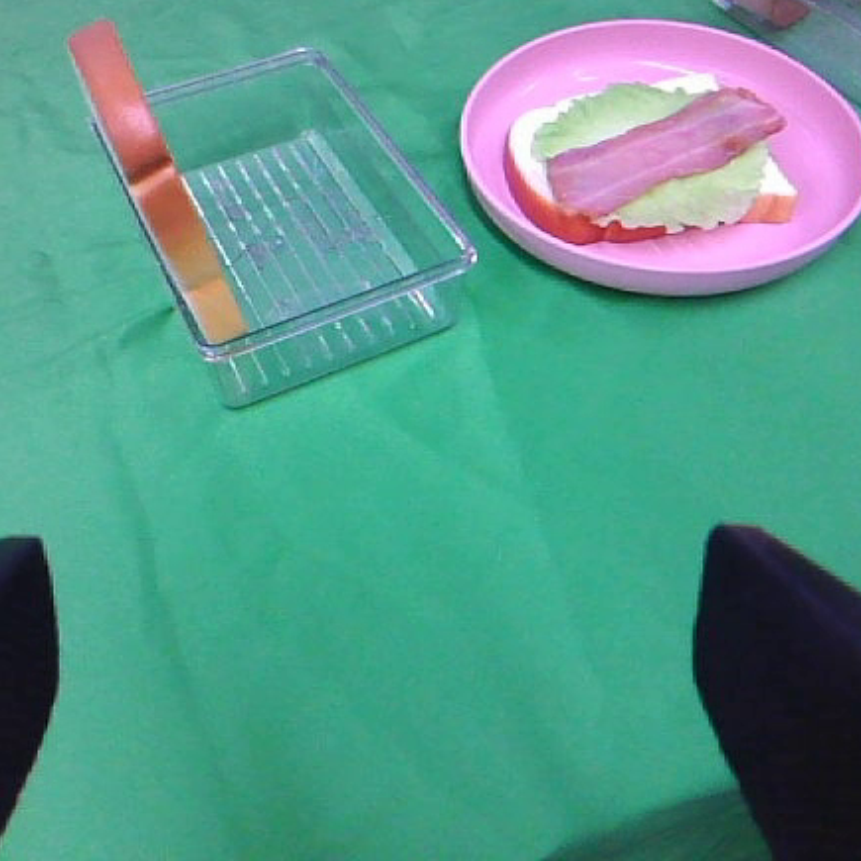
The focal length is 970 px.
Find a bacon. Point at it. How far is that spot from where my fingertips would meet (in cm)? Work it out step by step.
Where the fingertips would meet: at (371, 599), depth ≈ 12.1 cm
Bacon: at (594, 179), depth ≈ 49.5 cm
Ahead = object depth − fingertip depth = 49.5 − 12.1 = 37.4 cm
Right of the fingertips ≈ 11.3 cm
Down from the fingertips ≈ -11.5 cm
Distance = √(ahead² + right² + down²) = √(37.4² + 11.3² + (-11.5)²) = 40.7 cm
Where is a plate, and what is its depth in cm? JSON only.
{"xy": [822, 147], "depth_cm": 52.8}
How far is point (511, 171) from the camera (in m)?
0.52
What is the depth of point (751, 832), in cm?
32.9
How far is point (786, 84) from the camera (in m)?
0.55
